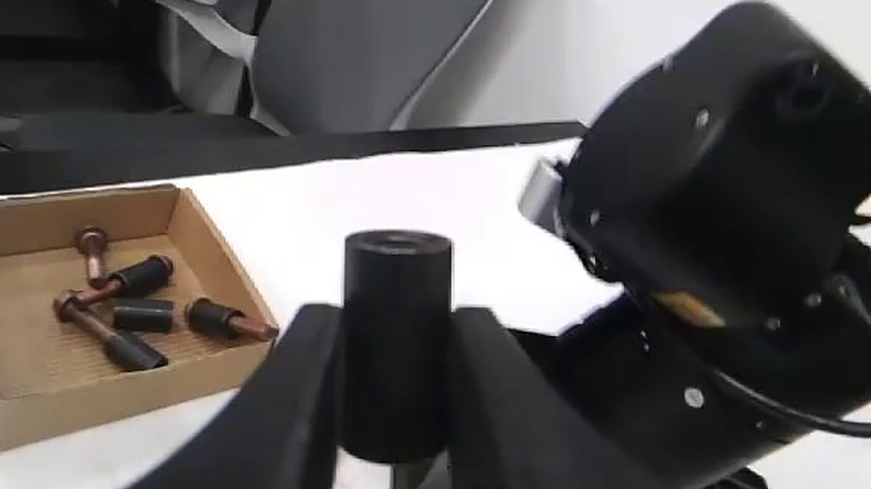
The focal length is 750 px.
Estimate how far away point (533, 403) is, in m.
0.09
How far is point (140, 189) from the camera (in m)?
0.51
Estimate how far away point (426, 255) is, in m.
0.11
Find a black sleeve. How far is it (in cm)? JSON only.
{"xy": [397, 282], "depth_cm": 10.8}
